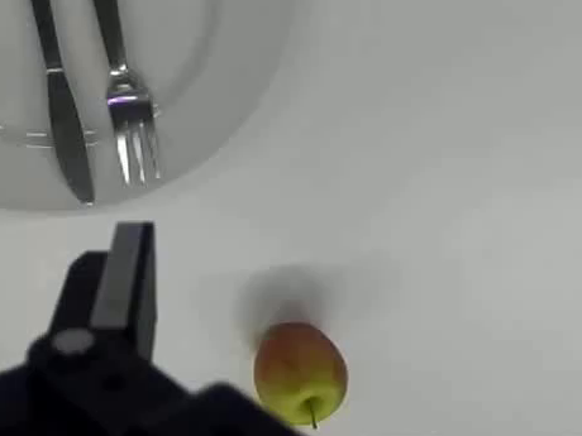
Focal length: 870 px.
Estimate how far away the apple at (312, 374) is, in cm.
60.8
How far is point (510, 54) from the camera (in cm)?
56.5
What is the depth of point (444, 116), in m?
0.580
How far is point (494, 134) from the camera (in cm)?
59.6
